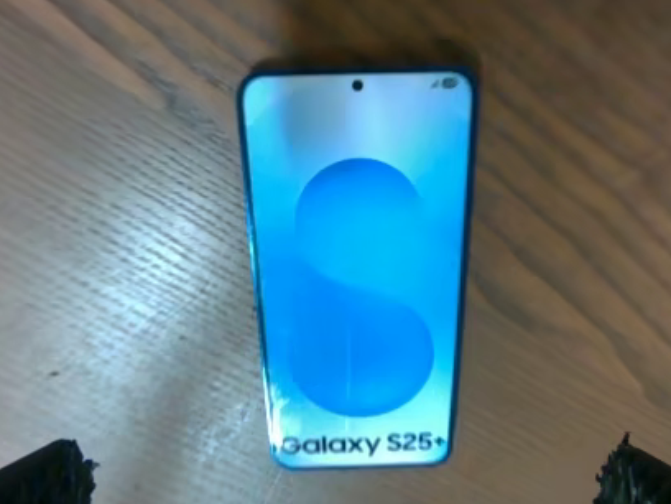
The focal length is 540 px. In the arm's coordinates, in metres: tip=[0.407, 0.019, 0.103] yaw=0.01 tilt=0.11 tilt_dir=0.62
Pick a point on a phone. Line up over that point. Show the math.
Phone: pixel (357, 137)
Going straight down, the gripper lands at: (322, 271)
Gap right in the picture ~ 0.011 m
Gap up in the picture ~ 0.046 m
Picture right, in the arm's axes = (cos(yaw), sin(yaw)) = (cos(0.01), sin(0.01)) = (1.000, 0.010)
Picture up, in the arm's axes = (-sin(yaw), cos(yaw)) = (-0.010, 1.000)
Move = gap right * picture right + gap up * picture up = 0.011 * (1.000, 0.010) + 0.046 * (-0.010, 1.000) = (0.011, 0.046) m
Target = tip + move = (0.407, 0.019) + (0.011, 0.046) = (0.418, 0.065) m
Length of the move = sqrt(0.011**2 + 0.046**2) = 0.047 m
Lined up before the move (within 0.02 m)? 0.047 >= 0.02, so no
